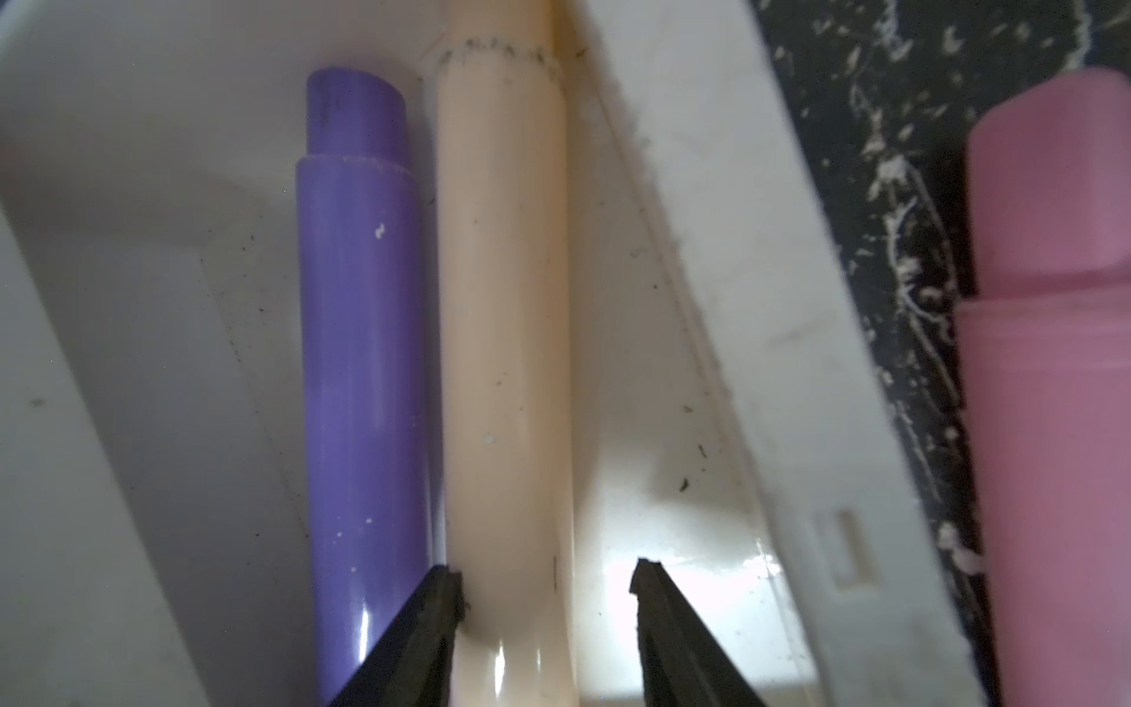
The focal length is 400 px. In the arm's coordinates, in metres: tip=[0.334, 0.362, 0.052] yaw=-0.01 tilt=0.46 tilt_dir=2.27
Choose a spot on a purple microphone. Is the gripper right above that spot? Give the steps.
Purple microphone: at (360, 304)
Going straight down, the gripper lands at: (551, 584)
Offset right in the image ≈ -0.051 m
Offset up in the image ≈ 0.061 m
Image right, in the arm's axes = (cos(yaw), sin(yaw)) = (cos(-0.01), sin(-0.01)) = (1.000, -0.010)
Image up, in the arm's axes = (-sin(yaw), cos(yaw)) = (0.010, 1.000)
Move = offset right × image right + offset up × image up = -0.051 × (1.000, -0.010) + 0.061 × (0.010, 1.000) = (-0.050, 0.062) m
Target = tip + move = (0.334, 0.362) + (-0.050, 0.062) = (0.284, 0.424) m
Distance to move = √((-0.050)² + 0.062²) = 0.080 m
Lined up (within 0.02 m)? 0.080 ≥ 0.02, so no
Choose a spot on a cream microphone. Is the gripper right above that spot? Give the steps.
Cream microphone: at (504, 304)
Going straight down, the gripper lands at: (551, 584)
Offset right in the image ≈ -0.009 m
Offset up in the image ≈ 0.062 m
Image right, in the arm's axes = (cos(yaw), sin(yaw)) = (cos(-0.01), sin(-0.01)) = (1.000, -0.010)
Image up, in the arm's axes = (-sin(yaw), cos(yaw)) = (0.010, 1.000)
Move = offset right × image right + offset up × image up = -0.009 × (1.000, -0.010) + 0.062 × (0.010, 1.000) = (-0.008, 0.062) m
Target = tip + move = (0.334, 0.362) + (-0.008, 0.062) = (0.326, 0.424) m
Distance to move = √((-0.008)² + 0.062²) = 0.063 m
Lined up (within 0.02 m)? 0.063 ≥ 0.02, so no
